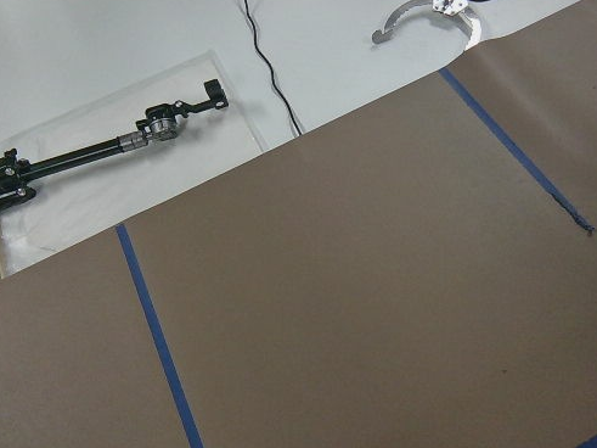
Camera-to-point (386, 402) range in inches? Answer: ~18.8 inches
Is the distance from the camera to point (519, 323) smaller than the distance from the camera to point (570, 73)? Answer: Yes
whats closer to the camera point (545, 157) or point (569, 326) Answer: Point (569, 326)
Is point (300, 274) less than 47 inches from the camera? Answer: Yes
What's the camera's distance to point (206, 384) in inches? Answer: ~20.2 inches
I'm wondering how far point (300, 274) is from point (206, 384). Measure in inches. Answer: ~5.2 inches
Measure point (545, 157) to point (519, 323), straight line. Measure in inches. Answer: ~7.2 inches
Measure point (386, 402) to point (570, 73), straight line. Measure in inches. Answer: ~16.3 inches
